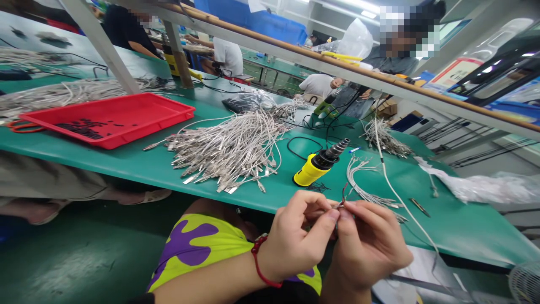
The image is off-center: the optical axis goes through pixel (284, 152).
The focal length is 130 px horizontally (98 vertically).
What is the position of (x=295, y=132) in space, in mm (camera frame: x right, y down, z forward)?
(70, -162, 813)

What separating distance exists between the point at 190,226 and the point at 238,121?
1.742 ft

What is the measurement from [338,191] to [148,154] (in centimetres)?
72.0

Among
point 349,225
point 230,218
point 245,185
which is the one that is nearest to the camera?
point 349,225

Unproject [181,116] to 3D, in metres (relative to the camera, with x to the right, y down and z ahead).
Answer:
(-0.448, -0.207, 0.584)

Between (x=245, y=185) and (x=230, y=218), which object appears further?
(x=230, y=218)

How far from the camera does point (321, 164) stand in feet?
1.255

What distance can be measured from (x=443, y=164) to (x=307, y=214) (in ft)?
4.728

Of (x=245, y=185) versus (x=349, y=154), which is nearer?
(x=245, y=185)

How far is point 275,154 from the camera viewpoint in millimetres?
599

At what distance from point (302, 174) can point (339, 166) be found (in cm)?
31.1

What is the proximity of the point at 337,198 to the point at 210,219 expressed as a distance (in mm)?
483

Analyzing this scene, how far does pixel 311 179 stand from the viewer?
447 mm

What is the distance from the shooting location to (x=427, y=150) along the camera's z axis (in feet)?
4.032

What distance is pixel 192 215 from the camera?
49.0 cm

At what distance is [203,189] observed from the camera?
0.411 metres

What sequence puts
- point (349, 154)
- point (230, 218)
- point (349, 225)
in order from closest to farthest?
1. point (349, 225)
2. point (230, 218)
3. point (349, 154)

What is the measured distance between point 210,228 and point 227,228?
0.058 meters

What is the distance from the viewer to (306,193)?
0.164 meters

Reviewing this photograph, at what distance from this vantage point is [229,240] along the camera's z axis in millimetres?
409

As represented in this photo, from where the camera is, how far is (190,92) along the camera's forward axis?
0.854 m

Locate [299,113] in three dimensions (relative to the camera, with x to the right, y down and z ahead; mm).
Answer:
(128, -399, 1046)
